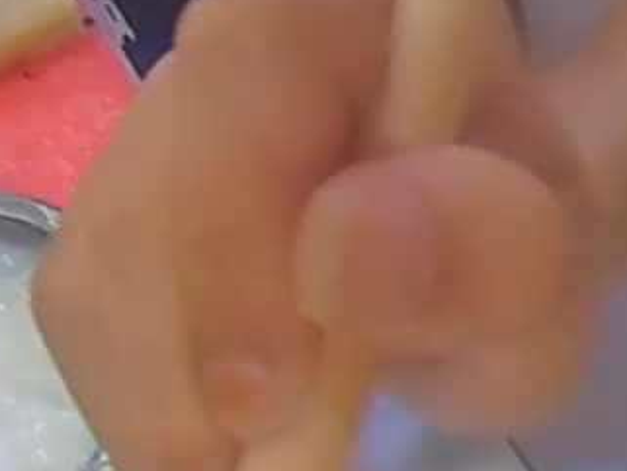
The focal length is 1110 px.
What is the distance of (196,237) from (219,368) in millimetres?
15

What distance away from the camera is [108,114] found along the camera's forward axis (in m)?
0.40

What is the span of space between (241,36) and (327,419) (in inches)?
1.74

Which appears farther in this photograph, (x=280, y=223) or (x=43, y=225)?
(x=43, y=225)

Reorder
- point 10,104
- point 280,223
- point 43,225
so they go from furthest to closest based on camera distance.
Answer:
point 10,104, point 43,225, point 280,223

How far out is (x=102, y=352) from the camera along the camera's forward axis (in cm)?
13.9

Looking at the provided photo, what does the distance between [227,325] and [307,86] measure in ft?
0.09

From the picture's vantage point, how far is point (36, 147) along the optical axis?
1.278ft

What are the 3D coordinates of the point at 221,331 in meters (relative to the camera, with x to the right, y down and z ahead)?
(-0.010, 0.011, 0.123)

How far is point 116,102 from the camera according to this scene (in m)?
0.40

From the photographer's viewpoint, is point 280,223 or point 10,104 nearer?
point 280,223

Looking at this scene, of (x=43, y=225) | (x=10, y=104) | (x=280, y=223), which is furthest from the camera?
(x=10, y=104)

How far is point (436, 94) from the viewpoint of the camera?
131 mm

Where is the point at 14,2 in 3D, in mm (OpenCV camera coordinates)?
(-113, -88, 416)

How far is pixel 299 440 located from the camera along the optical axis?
0.13 meters

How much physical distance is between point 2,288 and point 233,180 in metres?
0.26

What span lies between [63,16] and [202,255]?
0.32m

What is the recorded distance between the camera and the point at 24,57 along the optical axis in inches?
16.25

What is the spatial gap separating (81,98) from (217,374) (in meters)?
0.29

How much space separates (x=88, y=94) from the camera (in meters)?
0.40

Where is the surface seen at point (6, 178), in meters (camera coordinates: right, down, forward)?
(-0.106, -0.020, 0.381)

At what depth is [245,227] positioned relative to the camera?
0.12 meters

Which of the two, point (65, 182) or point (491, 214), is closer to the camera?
point (491, 214)
